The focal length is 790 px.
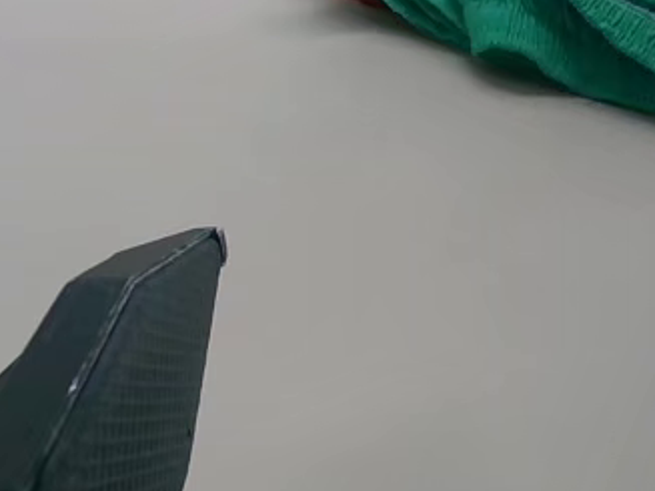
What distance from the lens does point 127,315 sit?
2.88 inches

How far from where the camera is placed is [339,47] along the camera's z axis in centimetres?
34.3

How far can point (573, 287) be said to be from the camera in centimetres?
23.6

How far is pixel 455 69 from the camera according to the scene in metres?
0.34

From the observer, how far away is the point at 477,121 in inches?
12.16

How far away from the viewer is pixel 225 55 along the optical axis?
1.054 ft

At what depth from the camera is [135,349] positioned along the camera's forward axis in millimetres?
74

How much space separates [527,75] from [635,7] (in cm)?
5.9

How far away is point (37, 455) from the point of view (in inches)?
2.37

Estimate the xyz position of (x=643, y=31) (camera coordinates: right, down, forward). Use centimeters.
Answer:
(14.3, -9.7, 33.8)

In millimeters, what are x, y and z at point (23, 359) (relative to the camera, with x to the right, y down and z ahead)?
(-25, 9, 69)

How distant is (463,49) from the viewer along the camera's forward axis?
0.36 meters

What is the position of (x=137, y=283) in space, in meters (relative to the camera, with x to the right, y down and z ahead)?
(-0.018, 0.003, 0.077)

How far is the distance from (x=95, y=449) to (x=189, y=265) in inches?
1.12
